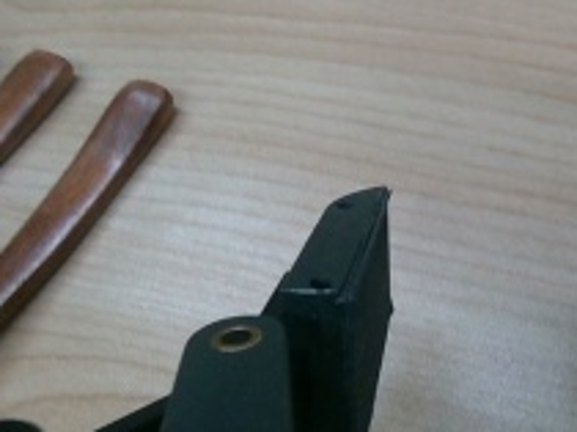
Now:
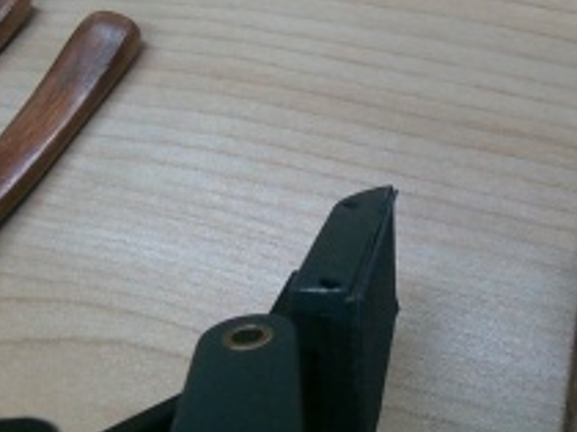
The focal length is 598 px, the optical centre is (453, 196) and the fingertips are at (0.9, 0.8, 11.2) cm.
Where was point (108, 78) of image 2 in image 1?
[143, 143]
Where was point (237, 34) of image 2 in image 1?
[263, 99]
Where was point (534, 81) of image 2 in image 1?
[544, 142]
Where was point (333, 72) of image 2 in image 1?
[353, 135]
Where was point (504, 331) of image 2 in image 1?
[518, 387]
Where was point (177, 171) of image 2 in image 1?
[206, 232]
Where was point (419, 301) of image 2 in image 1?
[434, 358]
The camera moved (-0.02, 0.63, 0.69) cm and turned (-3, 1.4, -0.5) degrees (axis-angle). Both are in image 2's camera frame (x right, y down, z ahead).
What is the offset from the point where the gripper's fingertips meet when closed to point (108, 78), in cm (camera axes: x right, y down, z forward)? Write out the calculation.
Same point in image 1: (143, 143)
Lens distortion: small
With the camera's turn undone = (143, 143) rotated by (3, -1.4, 0.5) degrees = (123, 108)
Shift in y = 108 − 78 = 30 px
Pixels from centre = 108 − 196 = -88 px
Depth = (focal length × move down − pixels from centre × move ahead) / shift = (598 × 0.63 − (-88) × 0.69) / 30 = (376.74 − (-60.72)) / 30 = 437.46 / 30 = 14.6 cm
Right of the camera = (x − centre x) × depth / focal length = (108 − 453) × 14.6 / 598 = -8.4 cm
Down from the camera = (y − centre y) × depth / focal length = (78 − 196) × 14.6 / 598 = -2.9 cm
From the fingertips = (right, down, depth) − fingertips = (-8.4, -2.9, 14.6) − (0.9, 0.8, 11.2) = (-9.3, -3.7, 3.4) cm
Between the fingers? no
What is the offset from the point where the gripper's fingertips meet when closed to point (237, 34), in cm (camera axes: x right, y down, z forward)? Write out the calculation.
Same point in image 1: (263, 99)
Lens distortion: small
With the camera's turn undone = (263, 99) rotated by (3, -1.4, 0.5) degrees = (246, 64)
Shift in y = 64 − 34 = 30 px
Pixels from centre = 64 − 196 = -132 px
Depth = (focal length × move down − pixels from centre × move ahead) / shift = (598 × 0.63 − (-132) × 0.69) / 30 = (376.74 − (-91.08)) / 30 = 467.82 / 30 = 15.6 cm
Right of the camera = (x − centre x) × depth / focal length = (237 − 453) × 15.6 / 598 = -5.6 cm
Down from the camera = (y − centre y) × depth / focal length = (34 − 196) × 15.6 / 598 = -4.2 cm
From the fingertips = (right, down, depth) − fingertips = (-5.6, -4.2, 15.6) − (0.9, 0.8, 11.2) = (-6.5, -5.0, 4.4) cm
Between the fingers? no
